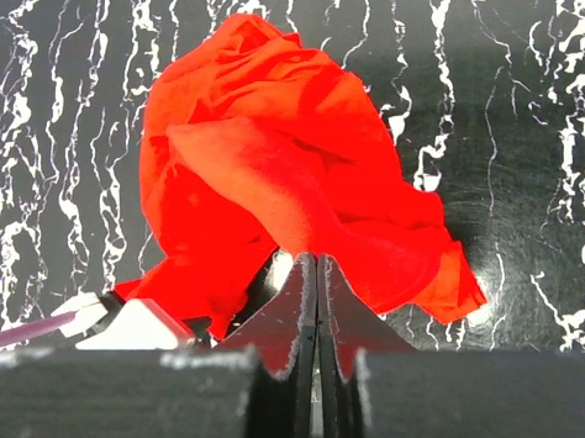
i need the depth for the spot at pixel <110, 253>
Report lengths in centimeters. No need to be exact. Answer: 52 cm.
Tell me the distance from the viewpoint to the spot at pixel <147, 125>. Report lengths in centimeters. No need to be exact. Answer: Close to 49 cm.
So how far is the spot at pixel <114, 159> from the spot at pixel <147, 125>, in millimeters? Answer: About 73 mm apart.
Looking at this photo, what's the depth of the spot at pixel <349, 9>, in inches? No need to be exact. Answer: It's roughly 18 in from the lens.
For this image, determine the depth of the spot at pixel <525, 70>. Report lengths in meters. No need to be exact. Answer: I'd say 0.40 m.
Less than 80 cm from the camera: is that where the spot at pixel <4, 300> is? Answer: yes
